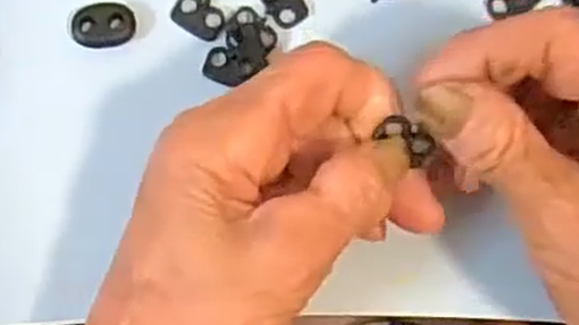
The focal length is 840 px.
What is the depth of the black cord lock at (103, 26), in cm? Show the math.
Endpoints: (70, 26), (137, 26)
Actual size: about 2.3 cm
Size in pixels = 137 - 70 = 67 px
Depth = focal length * actual size / size in pixels = 840 * 2.3 / 67 = 28.8 cm
